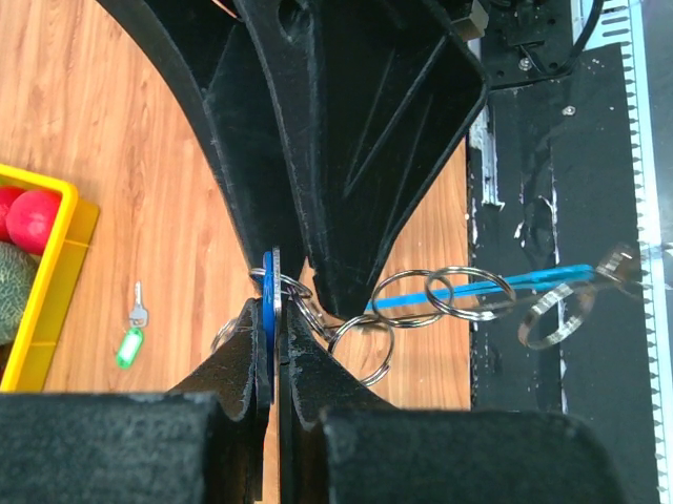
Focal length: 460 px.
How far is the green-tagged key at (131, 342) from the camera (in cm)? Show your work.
True size ≈ 4.8 cm
Edge pixels: (121, 366), (138, 328)
Size in the image = √((138 − 121)² + (366 − 328)²) = 42 px
Depth = focal length × true size / size in the image = 460 × 4.8 / 42 = 52.6 cm
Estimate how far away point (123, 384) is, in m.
0.505
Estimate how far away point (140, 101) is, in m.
0.563
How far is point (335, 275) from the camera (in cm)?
12.1
